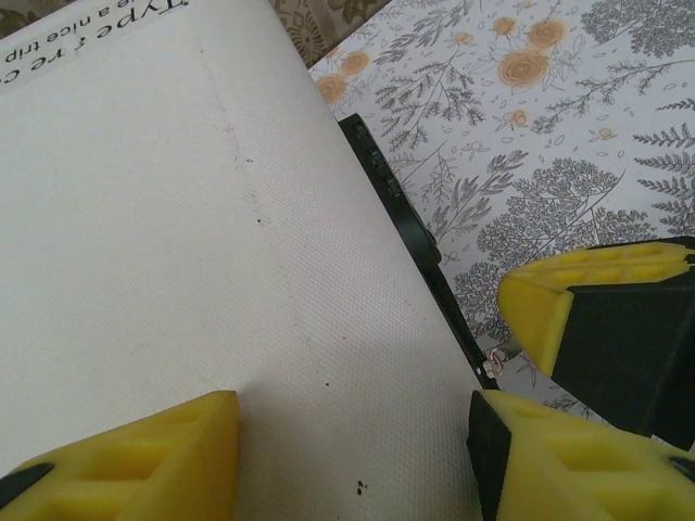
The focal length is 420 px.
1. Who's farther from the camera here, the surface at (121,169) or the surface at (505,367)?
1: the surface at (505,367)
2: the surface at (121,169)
1
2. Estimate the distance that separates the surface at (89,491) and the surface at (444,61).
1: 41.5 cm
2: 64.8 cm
1
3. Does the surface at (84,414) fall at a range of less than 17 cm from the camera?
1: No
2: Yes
2
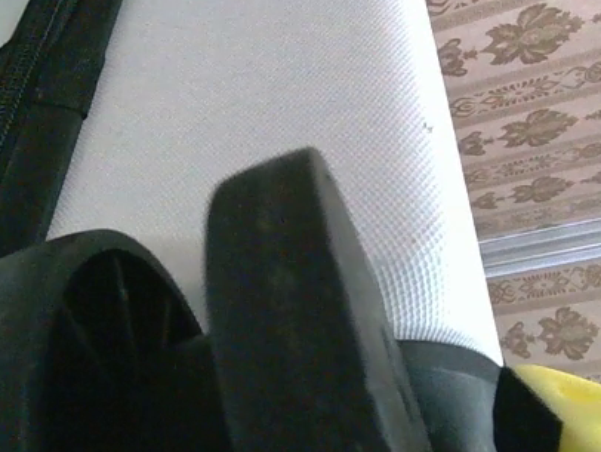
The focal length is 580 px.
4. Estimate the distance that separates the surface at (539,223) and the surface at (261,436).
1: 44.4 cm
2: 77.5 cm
2
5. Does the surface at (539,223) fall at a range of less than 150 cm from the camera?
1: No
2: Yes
2
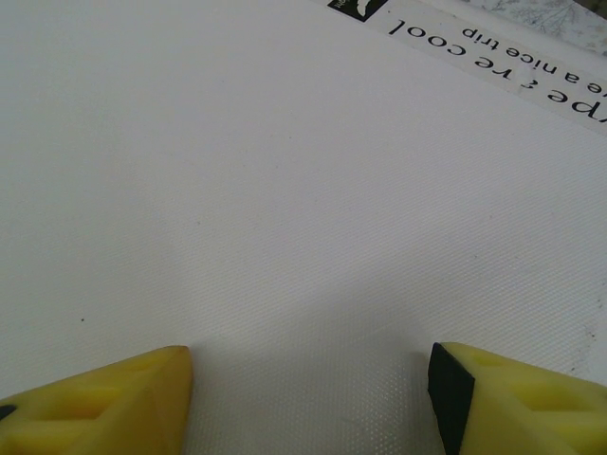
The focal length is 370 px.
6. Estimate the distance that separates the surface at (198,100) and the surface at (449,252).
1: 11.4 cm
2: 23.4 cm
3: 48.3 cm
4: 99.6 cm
1
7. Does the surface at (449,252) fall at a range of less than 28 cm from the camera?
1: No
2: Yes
2
